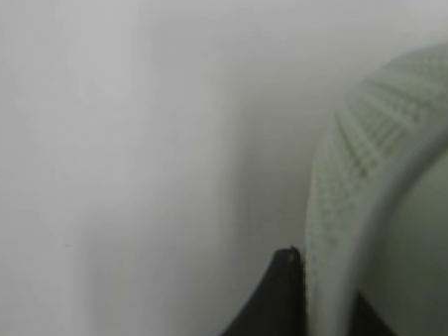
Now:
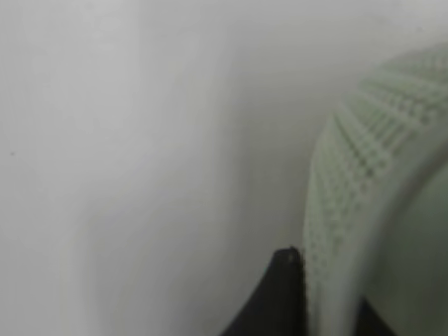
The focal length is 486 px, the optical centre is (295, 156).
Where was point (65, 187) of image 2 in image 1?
[122, 274]
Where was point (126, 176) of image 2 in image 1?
[179, 264]
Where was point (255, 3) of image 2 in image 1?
[305, 107]
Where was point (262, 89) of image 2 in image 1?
[309, 183]
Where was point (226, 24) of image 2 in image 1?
[278, 125]
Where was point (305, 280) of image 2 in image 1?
on the gripper
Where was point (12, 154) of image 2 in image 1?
[76, 243]
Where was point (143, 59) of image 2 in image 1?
[201, 157]
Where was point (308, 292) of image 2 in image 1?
on the gripper
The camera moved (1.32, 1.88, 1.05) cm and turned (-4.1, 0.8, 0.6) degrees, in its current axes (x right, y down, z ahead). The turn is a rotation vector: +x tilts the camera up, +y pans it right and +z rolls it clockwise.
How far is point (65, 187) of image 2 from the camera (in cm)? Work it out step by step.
Same point in image 1: (122, 274)
Lens distortion: small
With the camera's turn undone = (122, 274) rotated by (4.1, -0.8, -0.6) degrees = (118, 240)
Disparity in x = 118 - 65 = 53 px
Pixels from centre = 118 - 295 = -177 px
Depth = (focal length × move right - pixels from centre × move ahead) / disparity = (486 × 1.32 - (-177) × 1.05) / 53 = (641.52 - (-185.85)) / 53 = 827.37 / 53 = 15.6 cm
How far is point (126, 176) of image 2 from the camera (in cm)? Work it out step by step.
Same point in image 1: (179, 264)
Lens distortion: small
With the camera's turn undone = (179, 264) rotated by (4.1, -0.8, -0.6) degrees = (174, 230)
Disparity in y = 230 - 176 = 54 px
Pixels from centre = 230 - 156 = 74 px
Depth = (focal length × move down - pixels from centre × move ahead) / disparity = (486 × 1.88 - 74 × 1.05) / 54 = (913.68 - 77.7) / 54 = 835.98 / 54 = 15.5 cm
